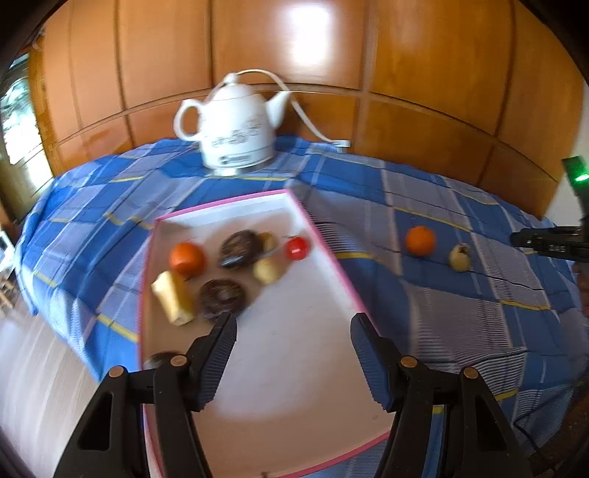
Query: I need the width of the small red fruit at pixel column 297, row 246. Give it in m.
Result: 0.026m
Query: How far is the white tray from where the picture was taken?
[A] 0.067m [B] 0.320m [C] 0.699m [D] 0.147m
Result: D
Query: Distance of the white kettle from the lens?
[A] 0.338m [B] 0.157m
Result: A
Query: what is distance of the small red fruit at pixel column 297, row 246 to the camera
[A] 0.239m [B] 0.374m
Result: A
